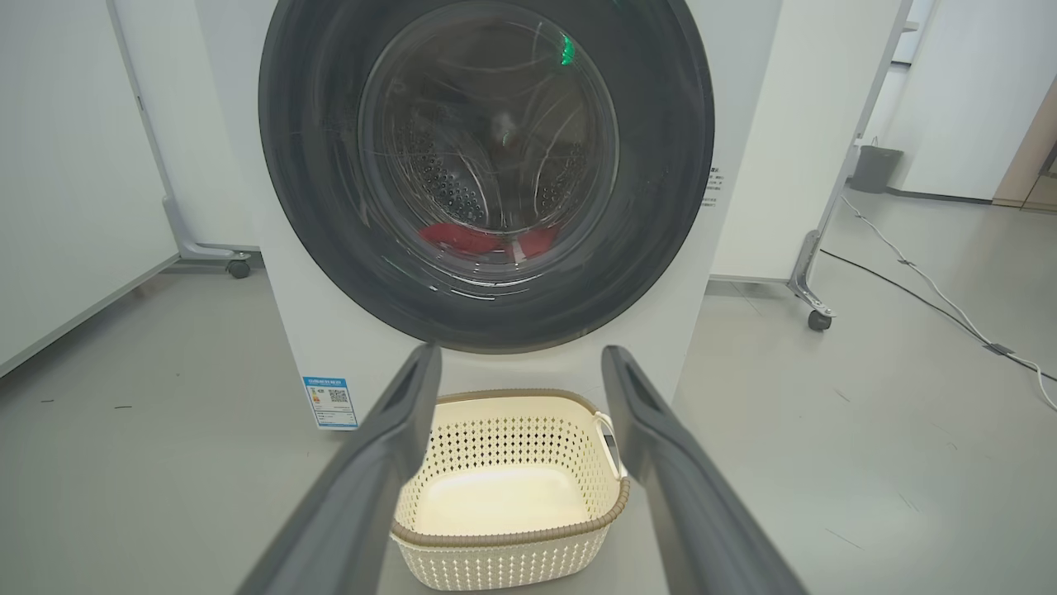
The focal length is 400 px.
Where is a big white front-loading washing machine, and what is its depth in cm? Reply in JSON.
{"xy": [490, 143], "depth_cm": 50.5}
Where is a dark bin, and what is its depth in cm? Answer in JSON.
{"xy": [879, 159], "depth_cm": 272.8}
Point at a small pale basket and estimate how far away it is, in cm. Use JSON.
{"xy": [512, 502], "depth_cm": 61.5}
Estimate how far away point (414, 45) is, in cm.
42.8
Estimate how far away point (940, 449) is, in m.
0.754
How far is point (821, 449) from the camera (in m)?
0.742
